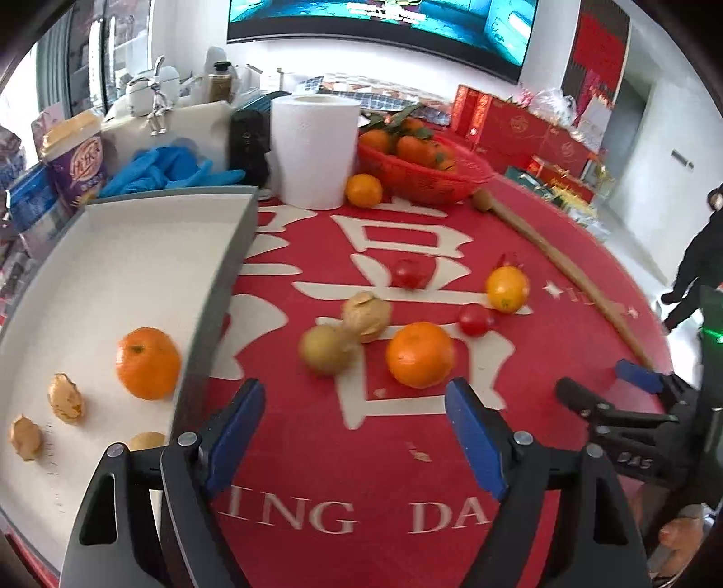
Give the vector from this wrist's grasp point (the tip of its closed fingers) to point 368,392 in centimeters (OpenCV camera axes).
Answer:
(0.8, 0.9, 1.0)

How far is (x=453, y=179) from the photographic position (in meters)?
0.222

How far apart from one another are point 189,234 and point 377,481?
0.726 ft

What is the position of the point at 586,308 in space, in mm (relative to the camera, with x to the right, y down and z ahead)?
(241, -1, 215)

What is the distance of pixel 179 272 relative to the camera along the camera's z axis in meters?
0.170

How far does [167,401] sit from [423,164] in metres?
0.285

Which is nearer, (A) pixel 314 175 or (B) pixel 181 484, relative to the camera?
(B) pixel 181 484

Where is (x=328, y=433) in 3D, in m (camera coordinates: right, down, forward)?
(-0.013, 0.060, 0.124)

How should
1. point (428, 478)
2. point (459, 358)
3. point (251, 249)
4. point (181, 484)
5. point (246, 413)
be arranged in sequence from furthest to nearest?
point (251, 249) > point (459, 358) > point (428, 478) > point (246, 413) > point (181, 484)

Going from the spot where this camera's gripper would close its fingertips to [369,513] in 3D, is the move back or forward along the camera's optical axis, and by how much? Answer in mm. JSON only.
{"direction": "back", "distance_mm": 29}

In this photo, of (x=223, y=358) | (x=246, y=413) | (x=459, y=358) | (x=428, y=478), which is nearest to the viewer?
(x=246, y=413)

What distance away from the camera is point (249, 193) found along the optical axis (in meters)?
0.189

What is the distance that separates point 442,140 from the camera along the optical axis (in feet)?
1.022

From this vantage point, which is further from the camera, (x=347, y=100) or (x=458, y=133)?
(x=458, y=133)

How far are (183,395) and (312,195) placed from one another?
0.193 metres

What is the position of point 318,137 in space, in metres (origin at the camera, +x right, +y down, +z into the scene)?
(-0.028, -0.136, 0.189)

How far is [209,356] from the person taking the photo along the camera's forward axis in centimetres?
13.3

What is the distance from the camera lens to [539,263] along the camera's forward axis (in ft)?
0.799

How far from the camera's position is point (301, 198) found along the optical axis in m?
0.231

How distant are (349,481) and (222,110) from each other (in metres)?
0.295

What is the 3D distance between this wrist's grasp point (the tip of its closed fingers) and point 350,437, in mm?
28

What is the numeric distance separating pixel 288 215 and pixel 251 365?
0.143 m

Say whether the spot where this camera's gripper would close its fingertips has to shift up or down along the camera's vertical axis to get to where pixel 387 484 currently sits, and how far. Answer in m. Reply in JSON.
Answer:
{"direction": "down", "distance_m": 0.047}

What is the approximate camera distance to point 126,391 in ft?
0.367

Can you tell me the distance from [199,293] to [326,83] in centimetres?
146.4

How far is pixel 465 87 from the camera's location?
1016 mm

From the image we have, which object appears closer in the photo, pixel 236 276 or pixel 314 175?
pixel 236 276
